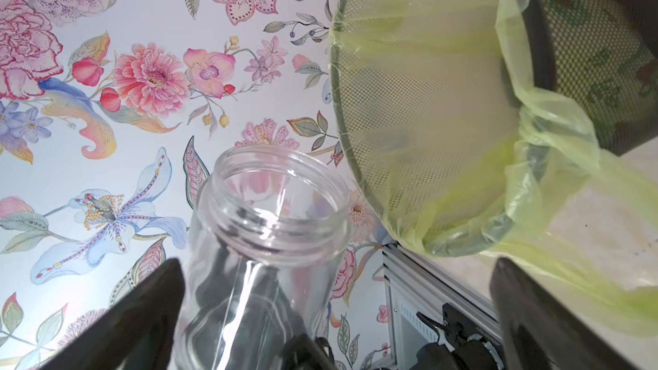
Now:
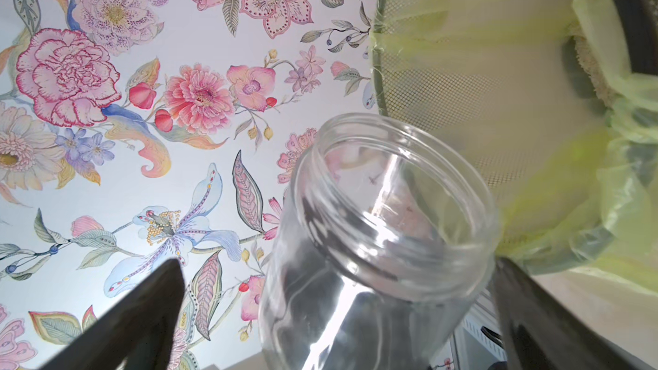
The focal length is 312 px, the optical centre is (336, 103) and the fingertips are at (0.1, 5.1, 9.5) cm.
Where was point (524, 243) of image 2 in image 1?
[449, 230]
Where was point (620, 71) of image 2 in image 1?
[525, 84]
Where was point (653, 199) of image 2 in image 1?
[543, 192]
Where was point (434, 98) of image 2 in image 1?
[386, 97]
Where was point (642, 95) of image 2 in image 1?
[539, 105]
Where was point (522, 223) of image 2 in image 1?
[450, 213]
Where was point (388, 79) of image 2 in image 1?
[345, 76]
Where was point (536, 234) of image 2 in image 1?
[460, 223]
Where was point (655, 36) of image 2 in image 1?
[553, 59]
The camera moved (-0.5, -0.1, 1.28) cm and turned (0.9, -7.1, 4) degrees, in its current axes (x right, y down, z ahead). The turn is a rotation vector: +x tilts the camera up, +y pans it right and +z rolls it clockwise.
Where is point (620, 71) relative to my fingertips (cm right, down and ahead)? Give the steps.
Same point in image 1: (525, 84)
Lens distortion: small
Corrected for the turn = (525, 84) rotated by (-0.9, 7.1, -4) degrees = (580, 72)
Disparity in x = 580 - 620 = -40 px
Pixels from centre = 580 - 336 = 244 px
Depth = (focal length × move right - pixels from centre × move ahead) / disparity = (312 × (-0.5) - 244 × 1.28) / (-40) = (-156 - 312.32) / (-40) = -468.32 / (-40) = 11.7 cm
Right of the camera = (x - centre x) × depth / focal length = (620 - 336) × 11.7 / 312 = 10.6 cm
Down from the camera = (y - centre y) × depth / focal length = (71 - 103) × 11.7 / 312 = -1.2 cm
Offset = (right, down, depth) - fingertips = (10.6, -1.2, 11.7) - (0.1, 5.1, 9.5) = (10.5, -6.3, 2.2) cm
Between the fingers? no
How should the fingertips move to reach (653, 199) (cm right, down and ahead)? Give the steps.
Same point in image 1: (543, 192)
Lens distortion: small
Corrected for the turn = (543, 192) rotated by (-0.9, 7.1, -4) degrees = (612, 189)
Disparity in x = 612 - 653 = -41 px
Pixels from centre = 612 - 336 = 276 px
Depth = (focal length × move right - pixels from centre × move ahead) / disparity = (312 × (-0.5) - 276 × 1.28) / (-41) = (-156 - 353.28) / (-41) = -509.28 / (-41) = 12.4 cm
Right of the camera ≈ 12.6 cm
Down from the camera ≈ 3.6 cm
Offset = (right, down, depth) - fingertips = (12.6, 3.6, 12.4) - (0.1, 5.1, 9.5) = (12.5, -1.5, 2.9) cm
Between the fingers? no
